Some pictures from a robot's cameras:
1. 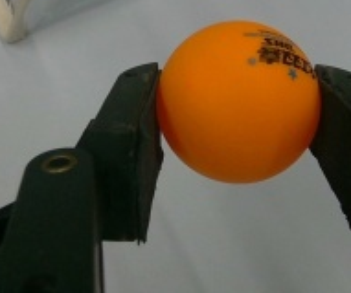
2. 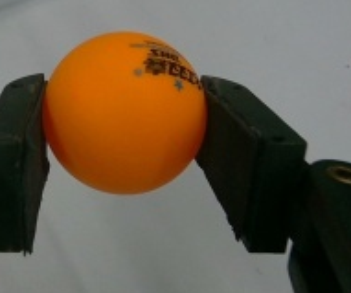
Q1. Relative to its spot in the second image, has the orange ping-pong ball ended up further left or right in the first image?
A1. right

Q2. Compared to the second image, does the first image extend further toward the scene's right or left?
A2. left

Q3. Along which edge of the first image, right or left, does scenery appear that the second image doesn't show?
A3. left

